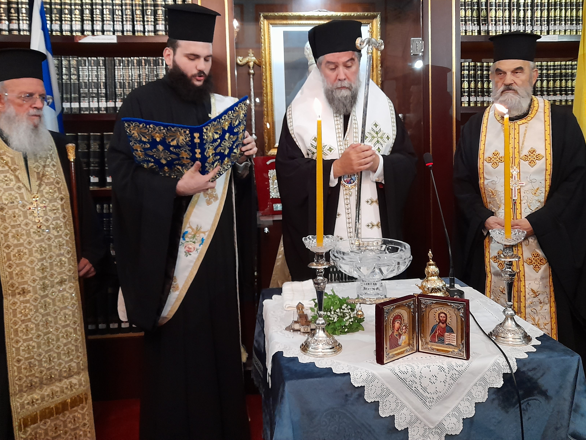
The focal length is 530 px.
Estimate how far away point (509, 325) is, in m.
1.357
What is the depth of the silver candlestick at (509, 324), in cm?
141.2
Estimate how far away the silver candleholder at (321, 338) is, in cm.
137.0
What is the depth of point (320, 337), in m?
1.315
